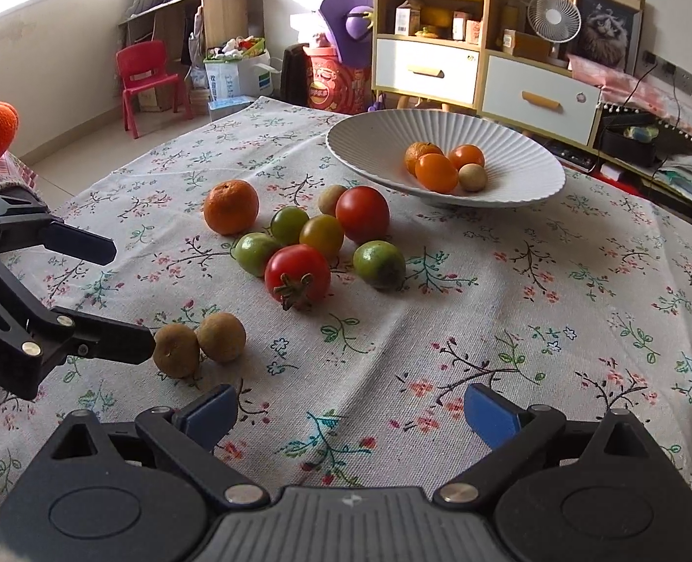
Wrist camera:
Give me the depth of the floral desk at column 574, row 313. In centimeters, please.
roughly 19 cm
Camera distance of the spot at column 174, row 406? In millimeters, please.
roughly 154 mm
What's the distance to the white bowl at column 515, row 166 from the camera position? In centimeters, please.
roughly 30 cm
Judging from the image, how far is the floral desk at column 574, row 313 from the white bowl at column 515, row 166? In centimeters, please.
roughly 16 cm
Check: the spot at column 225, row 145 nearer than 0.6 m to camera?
yep
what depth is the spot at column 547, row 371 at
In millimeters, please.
roughly 163 mm
